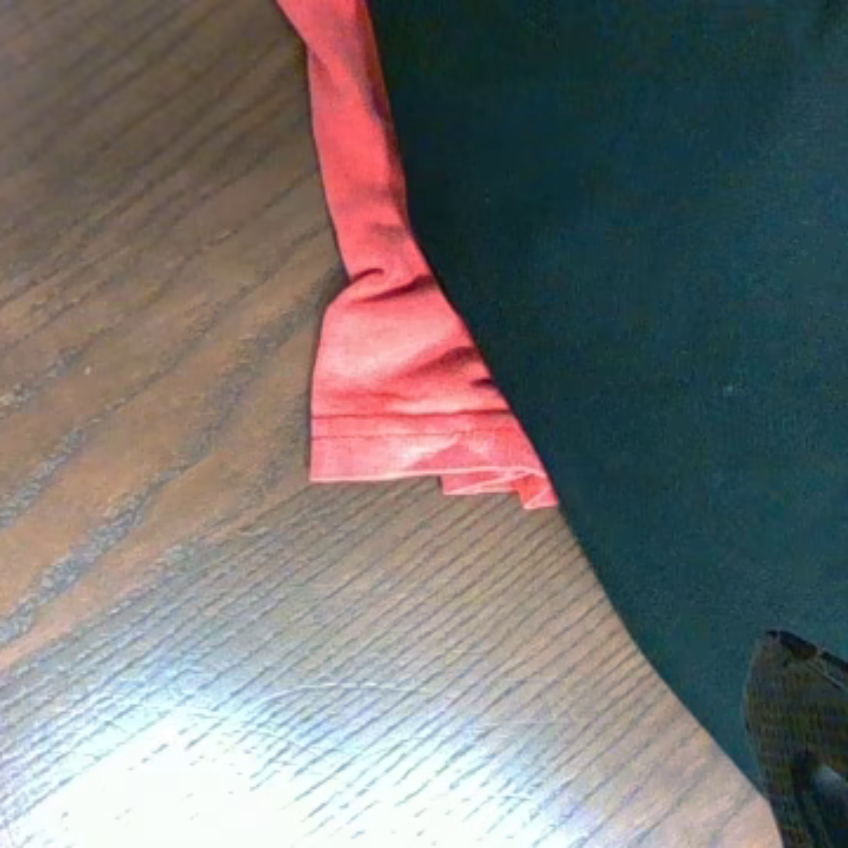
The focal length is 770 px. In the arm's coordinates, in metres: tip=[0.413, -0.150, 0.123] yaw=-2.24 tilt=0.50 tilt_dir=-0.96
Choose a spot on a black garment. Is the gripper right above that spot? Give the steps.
Black garment: at (771, 201)
Spot straight below the gripper: (296, 561)
Error right in the image ≈ 0.148 m
Error up in the image ≈ 0.112 m
Image right, in the arm's axes = (cos(yaw), sin(yaw)) = (cos(-2.24), sin(-2.24)) = (-0.620, -0.784)
Image up, in the arm's axes = (-sin(yaw), cos(yaw)) = (0.784, -0.620)
Move = error right × image right + error up × image up = 0.148 × (-0.620, -0.784) + 0.112 × (0.784, -0.620) = (-0.004, -0.185) m
Goal = tip + move = (0.413, -0.150) + (-0.004, -0.185) = (0.409, -0.335) m
Length of the move = √((-0.004)² + (-0.185)²) = 0.185 m
Lined up (within 0.02 m)? 0.185 ≥ 0.02, so no
